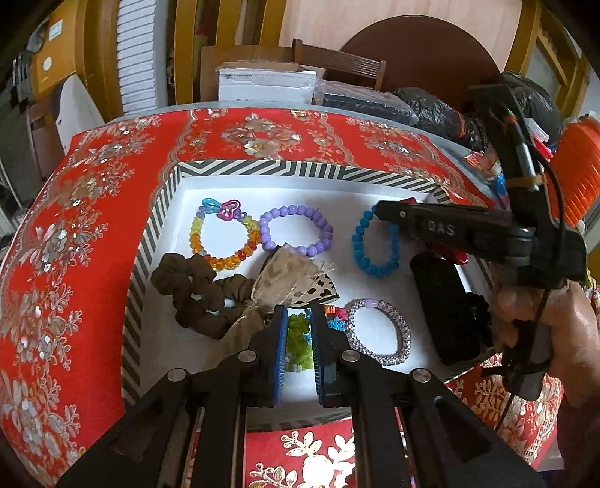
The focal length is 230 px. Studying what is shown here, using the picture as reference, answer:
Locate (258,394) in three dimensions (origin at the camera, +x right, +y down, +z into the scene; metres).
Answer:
(-0.014, 0.048, 0.066)

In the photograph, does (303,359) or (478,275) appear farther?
(478,275)

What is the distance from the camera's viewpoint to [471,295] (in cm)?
16.9

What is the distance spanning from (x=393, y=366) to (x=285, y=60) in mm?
950

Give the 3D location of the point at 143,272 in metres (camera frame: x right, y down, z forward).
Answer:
(-0.111, 0.015, 0.136)

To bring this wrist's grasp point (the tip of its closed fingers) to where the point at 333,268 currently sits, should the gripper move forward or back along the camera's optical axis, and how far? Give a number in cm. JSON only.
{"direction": "forward", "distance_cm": 6.8}

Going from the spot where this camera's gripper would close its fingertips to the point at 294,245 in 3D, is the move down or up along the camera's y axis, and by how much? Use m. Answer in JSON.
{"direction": "up", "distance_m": 0.041}

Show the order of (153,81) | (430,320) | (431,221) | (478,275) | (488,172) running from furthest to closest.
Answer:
(153,81) → (488,172) → (478,275) → (430,320) → (431,221)

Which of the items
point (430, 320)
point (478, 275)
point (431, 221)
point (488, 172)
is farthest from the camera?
point (488, 172)

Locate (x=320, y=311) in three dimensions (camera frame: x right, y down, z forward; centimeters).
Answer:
(1.0, 2.9, 11.1)

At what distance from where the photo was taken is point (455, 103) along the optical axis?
87.8 centimetres

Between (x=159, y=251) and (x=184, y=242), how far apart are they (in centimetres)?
2.8

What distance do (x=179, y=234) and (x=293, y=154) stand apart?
197 millimetres

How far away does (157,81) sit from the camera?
2.103 ft

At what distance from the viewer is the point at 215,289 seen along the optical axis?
0.147m

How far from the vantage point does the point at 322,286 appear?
0.592 ft

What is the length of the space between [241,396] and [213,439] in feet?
0.071

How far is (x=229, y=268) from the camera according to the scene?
17.7cm

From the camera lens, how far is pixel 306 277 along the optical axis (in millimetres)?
166

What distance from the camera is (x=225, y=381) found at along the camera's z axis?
64 millimetres

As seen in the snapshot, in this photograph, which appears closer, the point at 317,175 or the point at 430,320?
the point at 430,320

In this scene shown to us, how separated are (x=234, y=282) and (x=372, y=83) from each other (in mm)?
995

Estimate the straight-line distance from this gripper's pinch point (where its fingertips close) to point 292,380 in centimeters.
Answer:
5.2

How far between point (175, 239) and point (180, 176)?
0.071 m

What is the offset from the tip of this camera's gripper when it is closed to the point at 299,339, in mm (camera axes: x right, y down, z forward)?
(-1, 16, -3)

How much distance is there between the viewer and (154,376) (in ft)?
0.378

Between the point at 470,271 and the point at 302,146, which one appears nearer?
the point at 470,271
